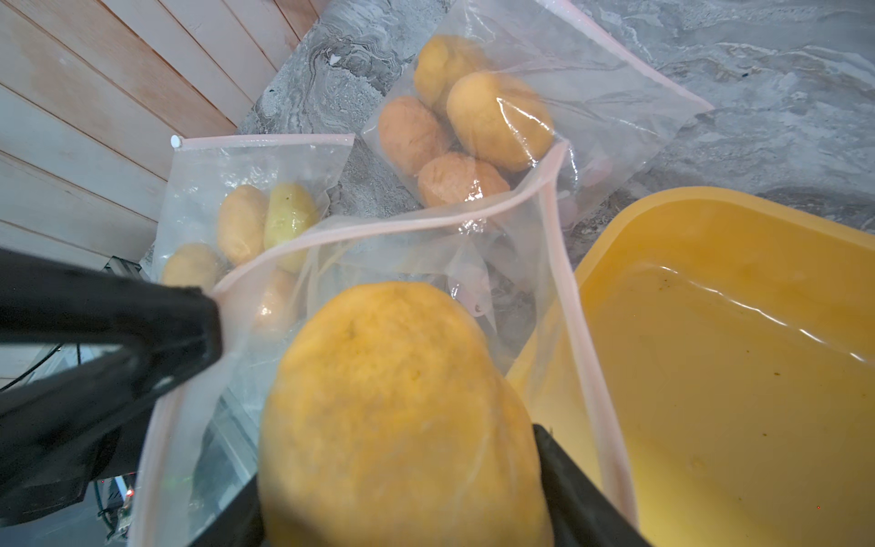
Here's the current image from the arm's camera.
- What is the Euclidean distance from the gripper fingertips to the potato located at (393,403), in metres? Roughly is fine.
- Looks like 0.04 metres.
